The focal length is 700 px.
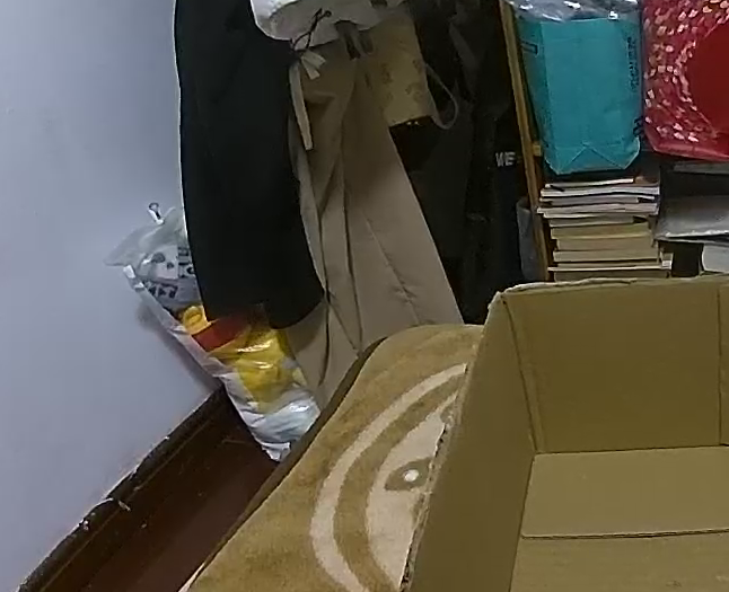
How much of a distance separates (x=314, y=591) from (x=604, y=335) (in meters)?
0.209

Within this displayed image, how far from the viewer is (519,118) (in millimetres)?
1063

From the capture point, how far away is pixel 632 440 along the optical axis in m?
0.359

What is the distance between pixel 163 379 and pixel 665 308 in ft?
3.424

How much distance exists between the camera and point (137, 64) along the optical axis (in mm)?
1122

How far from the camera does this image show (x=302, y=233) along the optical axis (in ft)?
3.565

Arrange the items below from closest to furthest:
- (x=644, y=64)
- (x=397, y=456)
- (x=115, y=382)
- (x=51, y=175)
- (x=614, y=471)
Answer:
(x=614, y=471)
(x=397, y=456)
(x=644, y=64)
(x=51, y=175)
(x=115, y=382)

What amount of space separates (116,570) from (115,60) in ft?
2.821

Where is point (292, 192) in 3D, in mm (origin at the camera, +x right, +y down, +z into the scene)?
(-111, -158, 1050)

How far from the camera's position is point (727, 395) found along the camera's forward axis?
32.8 centimetres

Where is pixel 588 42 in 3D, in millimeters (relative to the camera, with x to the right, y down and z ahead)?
(296, -369, 902)

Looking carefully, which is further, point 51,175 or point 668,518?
point 51,175

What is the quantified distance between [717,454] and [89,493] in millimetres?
1038

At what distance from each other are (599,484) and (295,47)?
2.664 ft

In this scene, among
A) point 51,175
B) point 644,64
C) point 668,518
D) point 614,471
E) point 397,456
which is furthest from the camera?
point 51,175

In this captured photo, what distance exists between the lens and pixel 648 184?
3.301 ft

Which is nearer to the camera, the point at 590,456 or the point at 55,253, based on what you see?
the point at 590,456

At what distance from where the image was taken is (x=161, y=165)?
46.74 inches

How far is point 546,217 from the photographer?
108.5 centimetres

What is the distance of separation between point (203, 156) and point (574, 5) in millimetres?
577

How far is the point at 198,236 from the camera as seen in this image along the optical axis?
104.9 centimetres

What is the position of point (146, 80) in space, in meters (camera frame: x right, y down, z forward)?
(-0.393, -0.383, 1.144)

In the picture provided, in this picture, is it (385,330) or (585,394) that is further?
(385,330)
